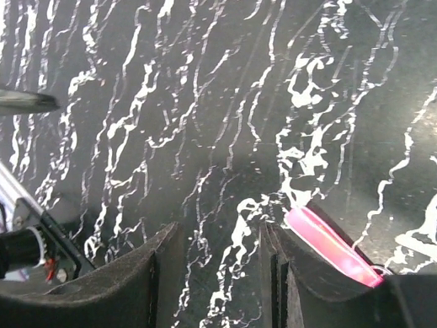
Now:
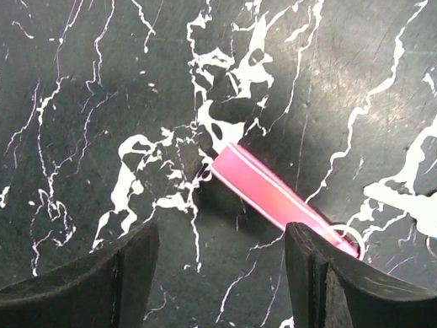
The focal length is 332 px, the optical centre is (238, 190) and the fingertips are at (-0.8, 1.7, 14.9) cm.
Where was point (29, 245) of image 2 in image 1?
[185, 265]
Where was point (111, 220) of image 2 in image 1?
[231, 252]
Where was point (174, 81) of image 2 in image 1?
[270, 166]
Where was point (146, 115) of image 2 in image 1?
[253, 187]
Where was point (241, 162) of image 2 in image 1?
[304, 217]
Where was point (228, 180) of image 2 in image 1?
[295, 228]
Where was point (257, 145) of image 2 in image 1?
[318, 206]
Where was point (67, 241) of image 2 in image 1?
[206, 264]
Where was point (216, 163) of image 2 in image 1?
[290, 215]
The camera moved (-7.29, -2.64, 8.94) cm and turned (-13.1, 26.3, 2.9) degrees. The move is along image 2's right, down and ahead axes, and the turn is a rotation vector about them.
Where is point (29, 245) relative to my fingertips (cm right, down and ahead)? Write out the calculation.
Same point in image 1: (185, 265)
Lens distortion: small
Corrected for the turn = (185, 265) rotated by (13.1, -26.3, -2.9) degrees = (9, 201)
Disparity in y = 201 - 245 = -44 px
Pixels from centre = 201 - 190 = 11 px
Depth = (focal length * move down - pixels from centre * move ahead) / disparity = (332 * (-2.64) - 11 * 8.94) / (-44) = (-876.48 - 98.34) / (-44) = -974.82 / (-44) = 22.2 cm
Right of the camera ≈ -14.2 cm
Down from the camera ≈ 3.7 cm
Offset = (right, down, depth) - fingertips = (-14.2, 3.7, 22.2) - (-0.8, 1.7, 14.9) = (-13.4, 2.0, 7.3) cm
Would the fingertips close on that exact spot? no
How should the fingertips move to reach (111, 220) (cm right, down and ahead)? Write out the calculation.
Same point in image 1: (231, 252)
Lens distortion: small
Corrected for the turn = (231, 252) rotated by (13.1, -26.3, -2.9) degrees = (68, 181)
Disparity in x = 68 - 111 = -43 px
Pixels from centre = 68 - 238 = -170 px
Depth = (focal length * move right - pixels from centre * move ahead) / disparity = (332 * (-7.29) - (-170) * 8.94) / (-43) = (-2420.28 - (-1519.8)) / (-43) = -900.48 / (-43) = 20.9 cm
Right of the camera = (x - centre x) * depth / focal length = (111 - 238) * 20.9 / 332 = -8.0 cm
Down from the camera = (y - centre y) * depth / focal length = (220 - 190) * 20.9 / 332 = 1.9 cm
Offset = (right, down, depth) - fingertips = (-8.0, 1.9, 20.9) - (-0.8, 1.7, 14.9) = (-7.2, 0.2, 6.0) cm
Would the fingertips close on that exact spot? no
